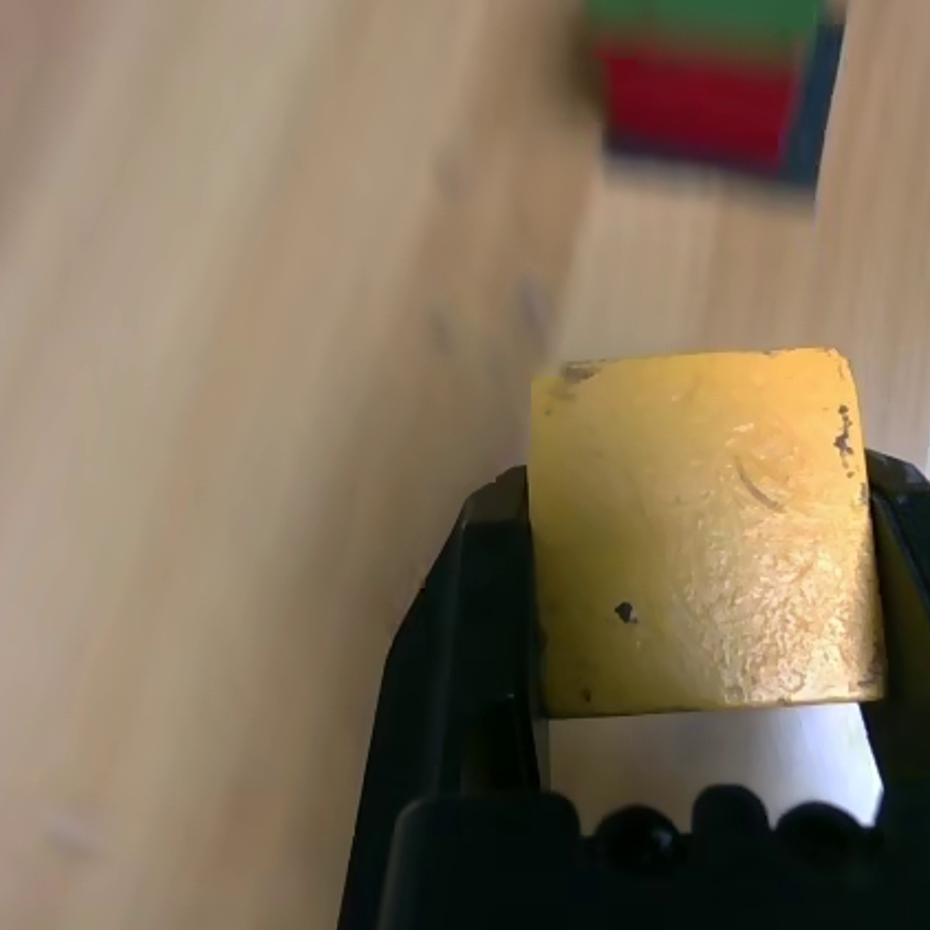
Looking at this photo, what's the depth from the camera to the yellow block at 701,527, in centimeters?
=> 10.5 centimeters.
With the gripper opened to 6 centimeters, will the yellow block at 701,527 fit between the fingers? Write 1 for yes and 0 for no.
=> 1
